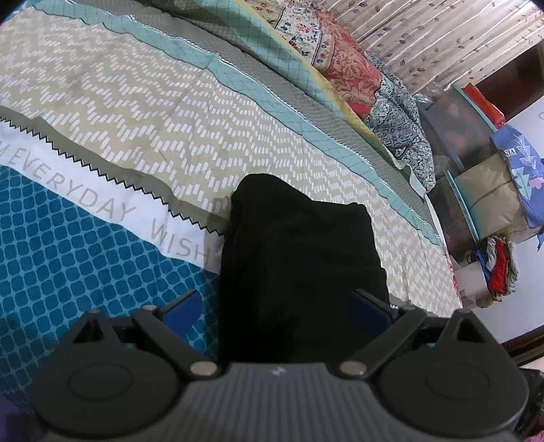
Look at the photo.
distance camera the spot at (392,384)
Roughly 5.0 cm.

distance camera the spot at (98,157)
Roughly 18.0 cm.

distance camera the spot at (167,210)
Roughly 21.1 cm.

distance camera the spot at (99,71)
Roughly 20.7 cm.

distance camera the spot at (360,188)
Roughly 50.6 cm.

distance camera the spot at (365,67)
Roughly 61.6 cm.

